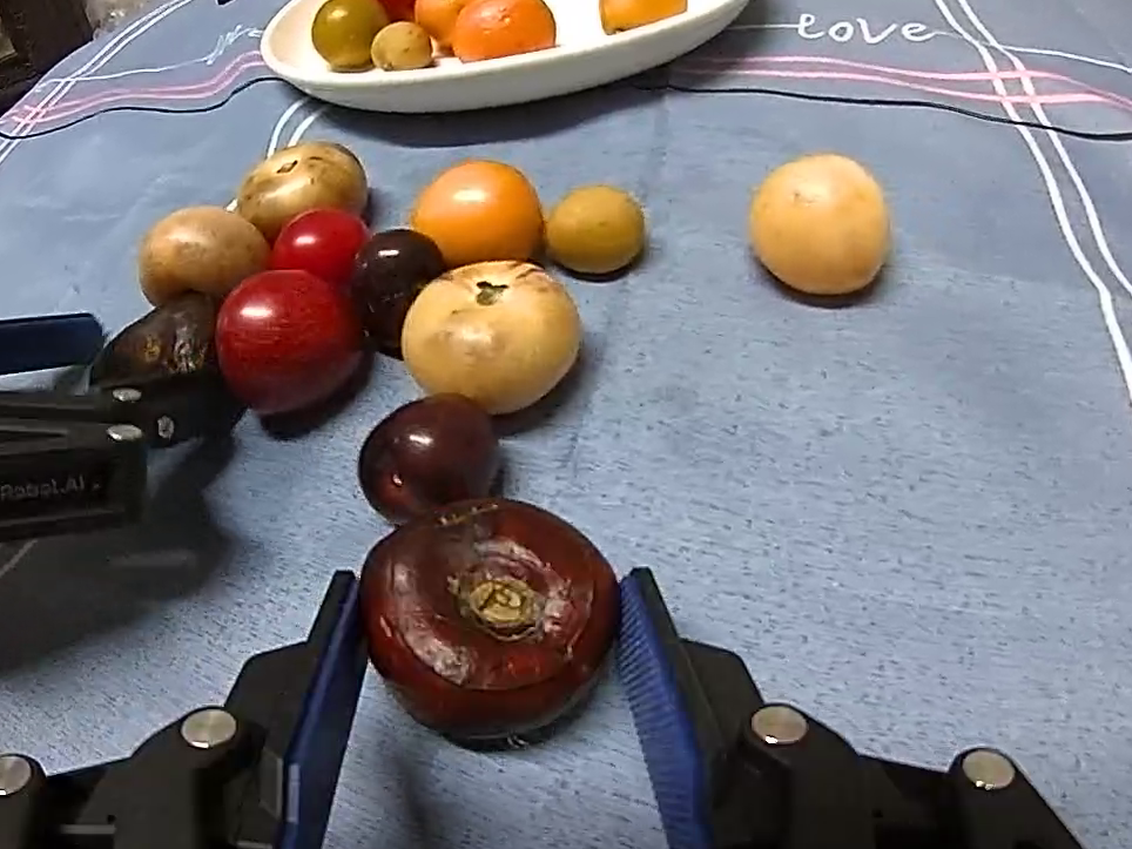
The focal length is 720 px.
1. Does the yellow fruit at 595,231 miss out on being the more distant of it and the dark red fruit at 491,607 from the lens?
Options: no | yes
no
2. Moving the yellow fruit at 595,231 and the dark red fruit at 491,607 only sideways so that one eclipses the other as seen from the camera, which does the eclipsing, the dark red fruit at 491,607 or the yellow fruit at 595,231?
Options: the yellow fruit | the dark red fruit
the dark red fruit
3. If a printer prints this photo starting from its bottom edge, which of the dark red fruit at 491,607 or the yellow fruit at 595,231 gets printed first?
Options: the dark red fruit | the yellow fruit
the dark red fruit
